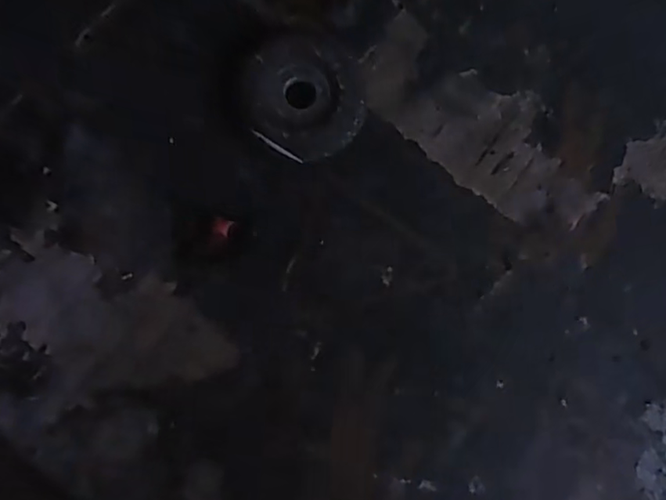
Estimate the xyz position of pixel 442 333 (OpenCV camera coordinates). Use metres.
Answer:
(0.059, 0.045, 0.328)

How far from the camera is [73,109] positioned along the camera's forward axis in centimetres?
32.9

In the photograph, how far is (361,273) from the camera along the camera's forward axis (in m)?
0.328

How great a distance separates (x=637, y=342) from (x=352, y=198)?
17.9 cm

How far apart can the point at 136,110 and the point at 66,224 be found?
69 millimetres

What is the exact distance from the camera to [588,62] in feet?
1.131

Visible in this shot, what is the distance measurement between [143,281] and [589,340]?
24.2 cm

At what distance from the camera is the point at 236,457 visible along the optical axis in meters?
0.314

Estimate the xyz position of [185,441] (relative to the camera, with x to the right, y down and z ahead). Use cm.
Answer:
(-7.4, 9.6, 31.5)

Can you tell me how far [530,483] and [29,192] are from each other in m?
0.300

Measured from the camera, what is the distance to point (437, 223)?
1.092 ft

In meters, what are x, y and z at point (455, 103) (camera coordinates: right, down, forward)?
(0.069, -0.082, 0.340)

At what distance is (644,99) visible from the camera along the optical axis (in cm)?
34.6

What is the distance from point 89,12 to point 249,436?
0.779 feet

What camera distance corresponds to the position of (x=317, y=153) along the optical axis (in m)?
0.326

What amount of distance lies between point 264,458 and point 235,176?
0.146m

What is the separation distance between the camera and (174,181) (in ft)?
1.071

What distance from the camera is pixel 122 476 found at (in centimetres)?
31.3
